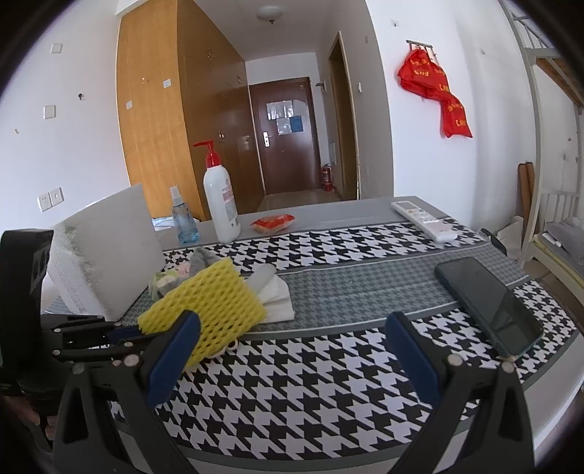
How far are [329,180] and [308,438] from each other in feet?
12.221

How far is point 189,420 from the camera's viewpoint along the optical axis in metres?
0.124

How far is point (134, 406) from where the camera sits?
0.042 m

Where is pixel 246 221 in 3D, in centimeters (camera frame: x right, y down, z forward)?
(-10.5, -6.2, 50.9)

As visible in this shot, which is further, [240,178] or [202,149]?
[240,178]

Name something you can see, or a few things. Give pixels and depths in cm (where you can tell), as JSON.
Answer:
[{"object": "black phone", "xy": [489, 302]}, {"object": "white remote", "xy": [423, 218], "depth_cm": 35.4}]

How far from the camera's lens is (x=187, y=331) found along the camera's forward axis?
9.2 cm

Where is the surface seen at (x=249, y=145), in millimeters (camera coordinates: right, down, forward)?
(-633, -1497, 2985)

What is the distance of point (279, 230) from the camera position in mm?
432

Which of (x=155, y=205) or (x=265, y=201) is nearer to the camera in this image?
(x=155, y=205)

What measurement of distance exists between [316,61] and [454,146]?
308.8 centimetres

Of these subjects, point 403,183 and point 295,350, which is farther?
point 403,183

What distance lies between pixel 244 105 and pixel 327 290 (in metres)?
3.388

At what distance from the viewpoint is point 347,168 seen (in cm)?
262.9

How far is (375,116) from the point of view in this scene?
1.250 metres

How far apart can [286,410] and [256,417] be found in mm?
23

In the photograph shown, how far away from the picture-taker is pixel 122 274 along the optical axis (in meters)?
0.255

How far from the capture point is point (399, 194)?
4.127ft
